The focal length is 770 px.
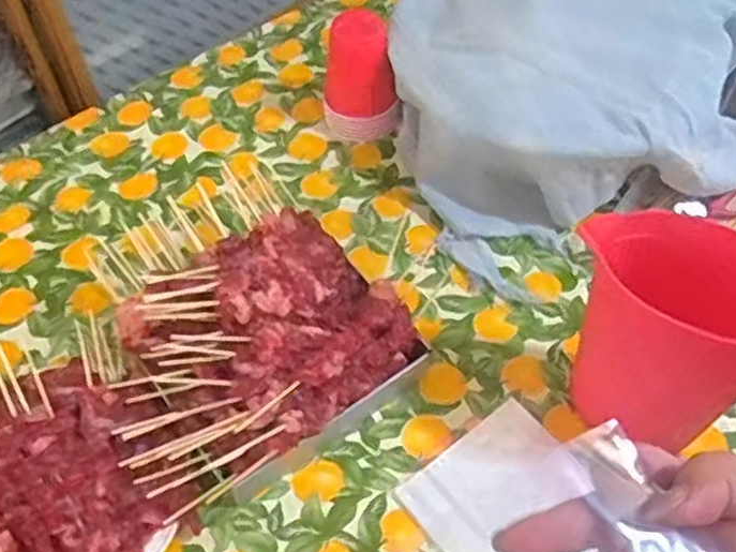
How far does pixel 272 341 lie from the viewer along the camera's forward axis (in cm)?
71.0

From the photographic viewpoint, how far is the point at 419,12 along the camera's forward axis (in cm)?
90.1

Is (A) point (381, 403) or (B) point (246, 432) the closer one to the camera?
(B) point (246, 432)

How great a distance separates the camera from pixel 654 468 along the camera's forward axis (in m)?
0.344

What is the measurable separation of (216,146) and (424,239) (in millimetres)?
300

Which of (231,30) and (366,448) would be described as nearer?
(366,448)

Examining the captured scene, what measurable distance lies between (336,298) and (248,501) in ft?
0.679

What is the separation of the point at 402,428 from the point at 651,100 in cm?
43.0

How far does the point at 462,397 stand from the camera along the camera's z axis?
2.535 feet

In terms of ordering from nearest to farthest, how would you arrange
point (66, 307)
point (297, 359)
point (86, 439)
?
point (86, 439) → point (297, 359) → point (66, 307)

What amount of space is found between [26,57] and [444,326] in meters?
0.863

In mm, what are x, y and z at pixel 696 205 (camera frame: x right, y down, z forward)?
(371, -80, 866)

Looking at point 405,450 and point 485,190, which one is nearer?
point 405,450

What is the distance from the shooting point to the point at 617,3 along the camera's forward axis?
2.881ft

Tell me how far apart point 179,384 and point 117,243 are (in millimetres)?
254

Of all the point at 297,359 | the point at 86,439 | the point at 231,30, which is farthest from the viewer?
the point at 231,30

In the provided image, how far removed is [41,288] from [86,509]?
31.7 centimetres

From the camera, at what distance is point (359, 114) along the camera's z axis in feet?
3.171

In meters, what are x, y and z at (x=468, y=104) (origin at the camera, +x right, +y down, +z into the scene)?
(0.108, -0.185, 0.822)

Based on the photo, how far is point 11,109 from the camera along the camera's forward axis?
1.286 meters

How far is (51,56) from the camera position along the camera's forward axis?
1.250 meters

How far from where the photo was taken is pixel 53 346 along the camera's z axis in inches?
31.84

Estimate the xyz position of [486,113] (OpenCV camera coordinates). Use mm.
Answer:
(127, -174, 816)
